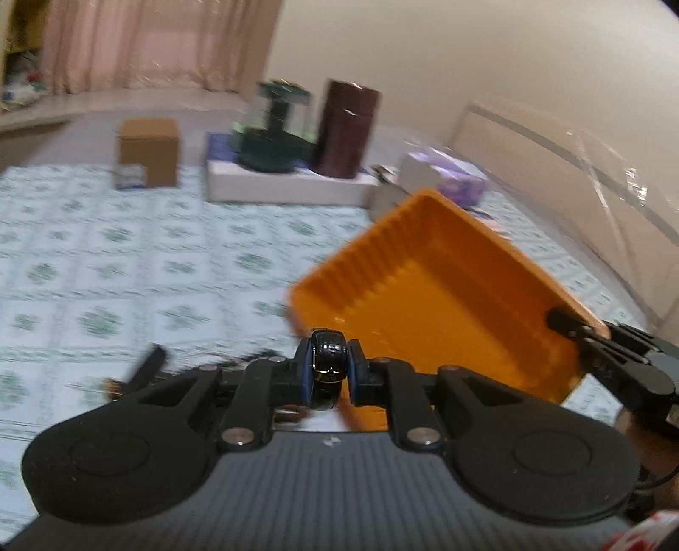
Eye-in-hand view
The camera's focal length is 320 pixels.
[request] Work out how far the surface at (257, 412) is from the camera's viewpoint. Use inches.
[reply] That's 2.7 in.
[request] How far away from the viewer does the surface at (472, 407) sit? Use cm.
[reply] I'd say 6.7 cm.
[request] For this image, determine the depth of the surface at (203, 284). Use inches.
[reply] 14.0 in, roughly.
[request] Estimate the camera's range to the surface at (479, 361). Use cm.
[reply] 28.8 cm.
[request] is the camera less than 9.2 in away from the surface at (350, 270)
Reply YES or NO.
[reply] NO
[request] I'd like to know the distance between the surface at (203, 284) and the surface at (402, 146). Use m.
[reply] approx 1.221 m
